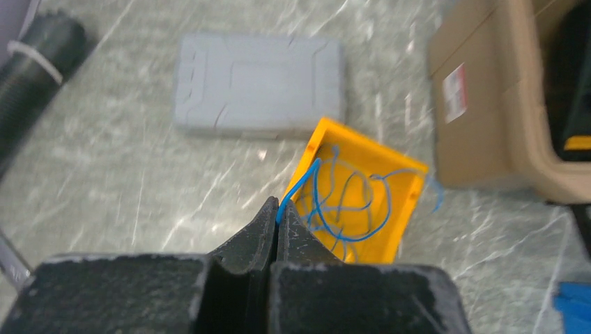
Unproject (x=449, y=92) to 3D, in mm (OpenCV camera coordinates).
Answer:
(177, -88, 342)

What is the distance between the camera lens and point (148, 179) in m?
0.36

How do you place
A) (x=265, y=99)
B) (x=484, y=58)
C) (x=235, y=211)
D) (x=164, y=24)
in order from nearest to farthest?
(x=484, y=58) < (x=265, y=99) < (x=235, y=211) < (x=164, y=24)

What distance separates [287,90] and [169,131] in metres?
0.16

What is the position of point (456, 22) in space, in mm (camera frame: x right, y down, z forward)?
(175, -158, 322)

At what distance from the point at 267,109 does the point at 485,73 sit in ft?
0.70

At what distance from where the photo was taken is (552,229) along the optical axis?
1.223 ft

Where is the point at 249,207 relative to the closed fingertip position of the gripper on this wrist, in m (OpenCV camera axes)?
(-0.047, 0.029, 0.210)

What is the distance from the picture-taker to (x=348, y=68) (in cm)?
40.1

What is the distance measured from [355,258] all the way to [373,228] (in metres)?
0.04

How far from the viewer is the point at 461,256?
0.36m

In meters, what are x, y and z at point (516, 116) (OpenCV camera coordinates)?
(0.164, -0.039, 0.220)

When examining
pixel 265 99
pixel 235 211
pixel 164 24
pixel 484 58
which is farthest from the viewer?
pixel 164 24

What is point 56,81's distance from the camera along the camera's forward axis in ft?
1.18

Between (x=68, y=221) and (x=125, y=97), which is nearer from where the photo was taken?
(x=68, y=221)

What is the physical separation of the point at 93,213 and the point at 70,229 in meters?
0.03

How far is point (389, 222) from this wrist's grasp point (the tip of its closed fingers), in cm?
19.0

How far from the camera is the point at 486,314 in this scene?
0.35 metres

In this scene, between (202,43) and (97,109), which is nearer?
(202,43)

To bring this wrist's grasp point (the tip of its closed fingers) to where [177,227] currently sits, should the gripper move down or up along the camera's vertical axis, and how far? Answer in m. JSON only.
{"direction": "down", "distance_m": 0.051}

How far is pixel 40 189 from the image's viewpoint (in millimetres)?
351

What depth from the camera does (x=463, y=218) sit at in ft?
1.21

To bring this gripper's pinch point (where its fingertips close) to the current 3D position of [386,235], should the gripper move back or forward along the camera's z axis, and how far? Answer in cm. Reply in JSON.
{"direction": "forward", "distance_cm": 14.9}

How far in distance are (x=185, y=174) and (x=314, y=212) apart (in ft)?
0.53

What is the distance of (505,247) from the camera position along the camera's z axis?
0.37 metres

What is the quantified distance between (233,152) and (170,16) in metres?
0.21

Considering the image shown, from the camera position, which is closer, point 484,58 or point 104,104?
point 484,58
